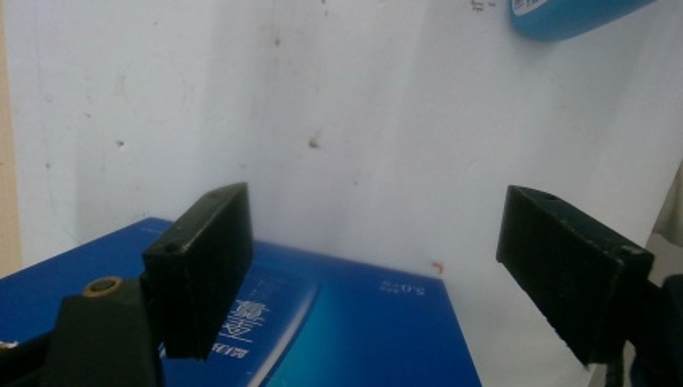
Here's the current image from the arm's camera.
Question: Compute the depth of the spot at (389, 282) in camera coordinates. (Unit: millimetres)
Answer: Approximately 251 millimeters.

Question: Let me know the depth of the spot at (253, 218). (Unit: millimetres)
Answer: Approximately 278 millimeters.

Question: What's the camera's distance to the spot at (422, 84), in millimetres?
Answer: Approximately 243 millimeters.

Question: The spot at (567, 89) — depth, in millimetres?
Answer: Approximately 236 millimeters.

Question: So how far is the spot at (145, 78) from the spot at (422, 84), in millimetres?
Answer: Approximately 204 millimeters.

